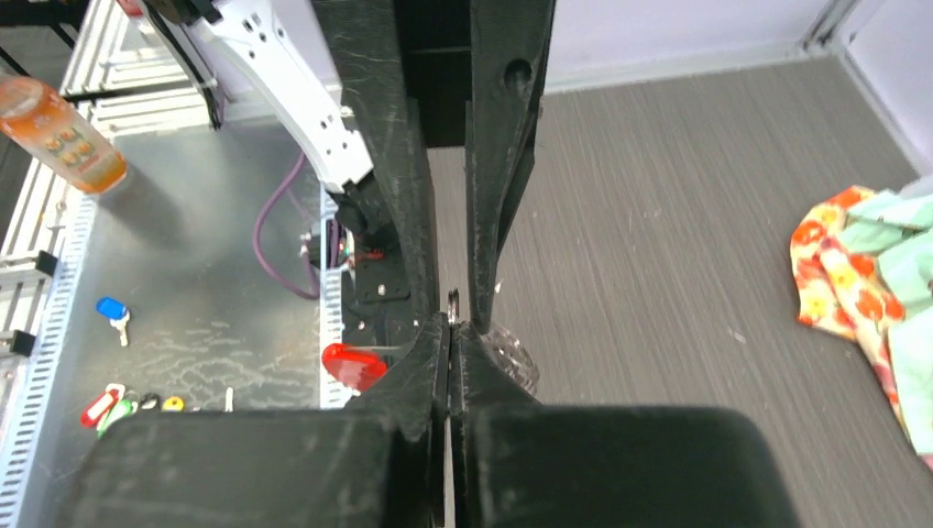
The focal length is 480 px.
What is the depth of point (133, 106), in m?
0.786
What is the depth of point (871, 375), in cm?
53.8
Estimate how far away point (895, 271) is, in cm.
53.3
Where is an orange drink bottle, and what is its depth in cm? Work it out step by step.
Position in the image: (40, 121)
Edges: (35, 158), (74, 110)
Apparent size = √((74 - 35)² + (158 - 110)²) = 62 px
Actual size ≈ 7.9 cm
Distance = focal length · actual size / apparent size = 480 · 7.9 / 62 = 61.2 cm
